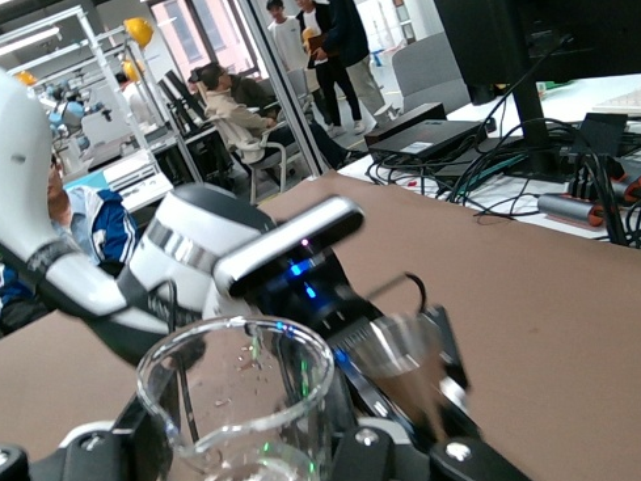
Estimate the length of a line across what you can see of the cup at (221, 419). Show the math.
Real size ≈ 4.4 cm
Edge pixels: (152, 419), (327, 419)
Apparent size = 327 - 152 = 175 px
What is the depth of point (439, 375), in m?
0.247
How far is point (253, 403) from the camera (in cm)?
15.8
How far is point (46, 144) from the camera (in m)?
0.400
